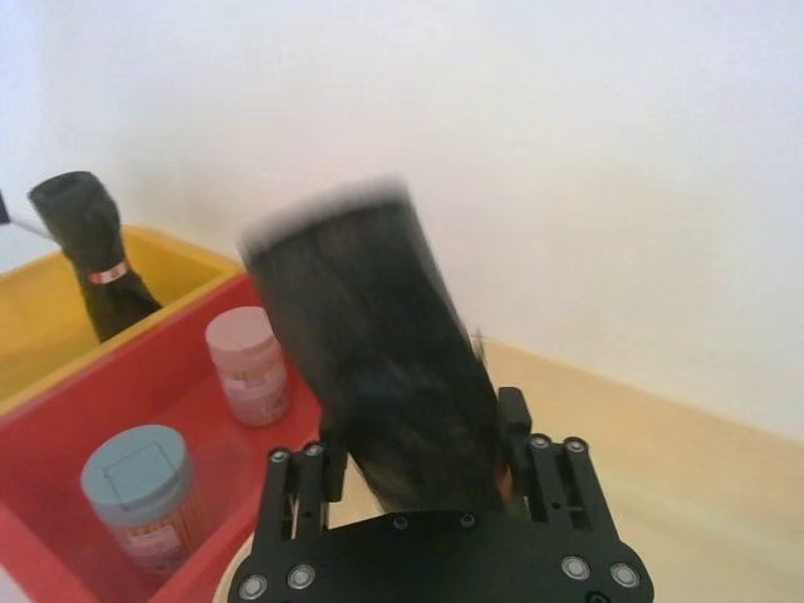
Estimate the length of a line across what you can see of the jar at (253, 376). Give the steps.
Physical size ≈ 8.9 cm
Opposite edges: (230, 311), (270, 422)
Size in the image = √((270 - 230)² + (422 - 311)²) = 118 px
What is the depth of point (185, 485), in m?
0.257
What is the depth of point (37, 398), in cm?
30.6
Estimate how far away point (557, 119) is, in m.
0.256
